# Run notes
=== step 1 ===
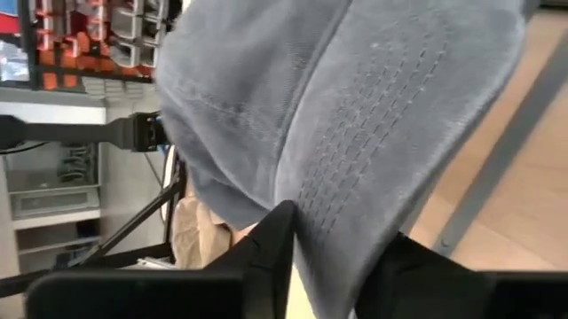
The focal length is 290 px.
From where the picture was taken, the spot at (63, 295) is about 3.5 cm away.
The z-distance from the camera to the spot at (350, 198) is 8.3 cm.
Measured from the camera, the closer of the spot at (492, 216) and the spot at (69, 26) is the spot at (492, 216).
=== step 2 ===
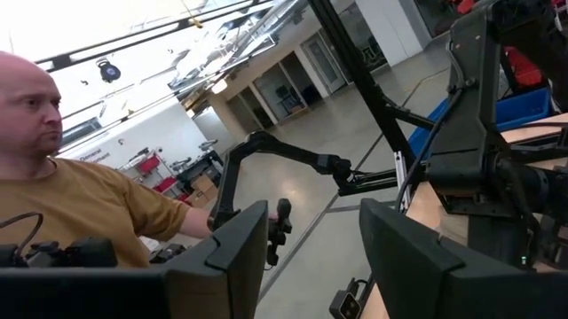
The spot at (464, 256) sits 6.3 cm from the camera.
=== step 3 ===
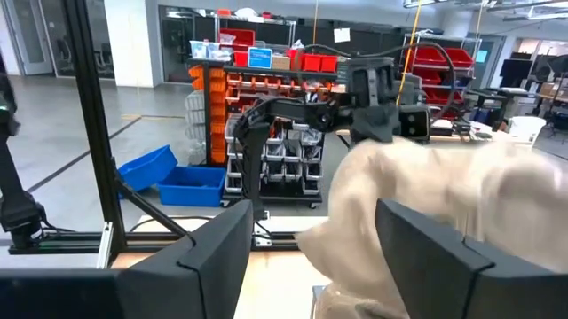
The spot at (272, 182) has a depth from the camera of 271.6 cm.
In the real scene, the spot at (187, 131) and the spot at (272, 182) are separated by 118.9 cm, point to point.
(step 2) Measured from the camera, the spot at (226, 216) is 72.2 cm away.
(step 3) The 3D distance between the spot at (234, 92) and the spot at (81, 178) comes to 197.7 cm.
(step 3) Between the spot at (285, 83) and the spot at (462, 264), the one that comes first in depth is the spot at (462, 264).
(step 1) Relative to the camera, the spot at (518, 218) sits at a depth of 22.6 cm.
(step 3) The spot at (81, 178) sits 302.2 cm from the camera.
